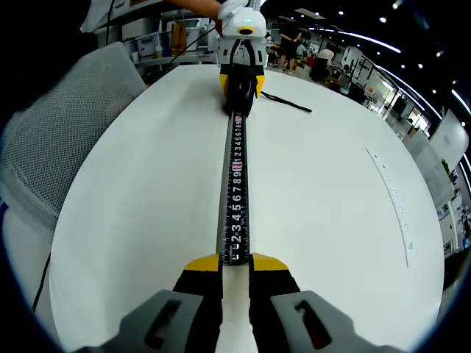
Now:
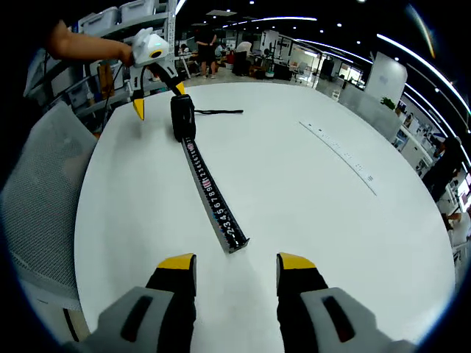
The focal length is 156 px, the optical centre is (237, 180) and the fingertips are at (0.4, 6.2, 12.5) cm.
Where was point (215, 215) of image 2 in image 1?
[228, 210]
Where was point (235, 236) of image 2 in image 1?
[239, 248]
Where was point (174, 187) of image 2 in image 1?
[198, 159]
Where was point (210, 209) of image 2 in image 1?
[226, 198]
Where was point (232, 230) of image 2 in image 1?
[238, 238]
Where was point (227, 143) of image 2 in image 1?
[283, 136]
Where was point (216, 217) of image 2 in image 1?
[228, 213]
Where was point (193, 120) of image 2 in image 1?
[251, 95]
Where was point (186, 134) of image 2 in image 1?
[239, 108]
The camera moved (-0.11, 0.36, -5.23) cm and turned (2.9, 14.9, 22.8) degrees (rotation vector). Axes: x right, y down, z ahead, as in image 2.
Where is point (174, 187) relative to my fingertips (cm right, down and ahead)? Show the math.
In image 1: (198, 159)
Lens distortion: too large to triangulate
Depth ≈ 23.0 cm
Right of the camera ≈ -9.9 cm
Down from the camera ≈ 1.0 cm
Offset = (right, down, depth) − fingertips = (-9.9, 1.0, 23.0) − (0.4, 6.2, 12.5) = (-10.3, -5.2, 10.5) cm
Is that point where the fingertips would close? no
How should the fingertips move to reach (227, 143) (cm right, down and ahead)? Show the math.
In image 1: (283, 136)
Lens distortion: small
With the camera's turn undone = (283, 136) rotated by (-2.9, -14.9, -22.8) degrees = (224, 139)
Shift in y = 139 − 143 = -4 px, too small to triangulate
Depth ≈ 31.2 cm
Right of the camera ≈ -1.9 cm
Down from the camera ≈ -7.8 cm
Offset = (right, down, depth) − fingertips = (-1.9, -7.8, 31.2) − (0.4, 6.2, 12.5) = (-2.3, -14.0, 18.7) cm
Is that point where the fingertips would close? no
